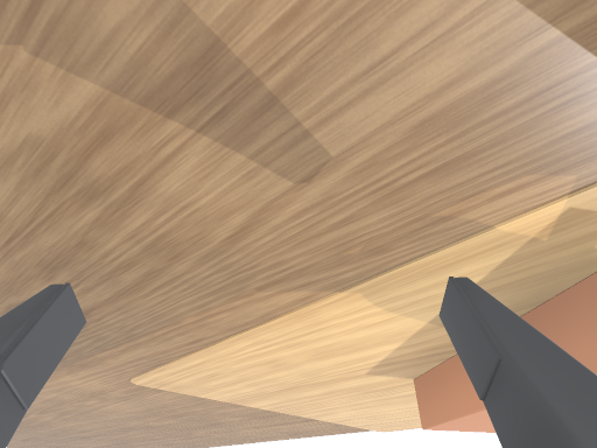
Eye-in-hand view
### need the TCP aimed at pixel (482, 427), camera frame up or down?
down

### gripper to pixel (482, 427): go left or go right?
right

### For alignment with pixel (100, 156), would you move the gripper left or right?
left

